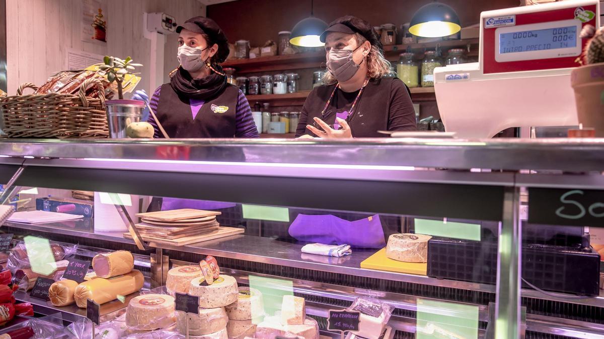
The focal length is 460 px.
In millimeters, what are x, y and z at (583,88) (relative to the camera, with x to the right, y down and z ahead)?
(513, -148, 835)

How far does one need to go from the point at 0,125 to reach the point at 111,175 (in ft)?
1.95

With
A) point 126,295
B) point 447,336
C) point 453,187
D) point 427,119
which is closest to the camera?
point 453,187

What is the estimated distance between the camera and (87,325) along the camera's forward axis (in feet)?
5.01

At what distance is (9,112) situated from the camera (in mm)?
1382

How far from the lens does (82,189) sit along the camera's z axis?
1.18 m

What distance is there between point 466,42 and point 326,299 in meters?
3.67

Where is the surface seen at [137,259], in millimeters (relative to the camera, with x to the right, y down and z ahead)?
(-652, 359, 1820)

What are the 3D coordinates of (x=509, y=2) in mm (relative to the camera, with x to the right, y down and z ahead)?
(2125, -1714, 4707)

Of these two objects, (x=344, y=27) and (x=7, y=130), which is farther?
(x=344, y=27)

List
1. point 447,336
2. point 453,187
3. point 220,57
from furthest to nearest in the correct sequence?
point 220,57, point 447,336, point 453,187

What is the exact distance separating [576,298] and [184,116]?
2150 millimetres

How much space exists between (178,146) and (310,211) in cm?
38

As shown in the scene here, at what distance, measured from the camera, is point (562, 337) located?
125 centimetres

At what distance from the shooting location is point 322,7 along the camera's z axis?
18.4 ft

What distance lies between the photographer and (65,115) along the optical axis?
51.2 inches

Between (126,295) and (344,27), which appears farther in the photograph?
(344,27)

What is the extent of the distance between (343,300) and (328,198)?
0.73 metres

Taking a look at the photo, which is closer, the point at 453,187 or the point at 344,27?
the point at 453,187

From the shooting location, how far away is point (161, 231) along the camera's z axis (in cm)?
160

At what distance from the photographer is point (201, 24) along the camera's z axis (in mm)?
2578

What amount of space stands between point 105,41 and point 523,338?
15.7ft

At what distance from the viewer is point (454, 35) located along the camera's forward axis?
446 centimetres
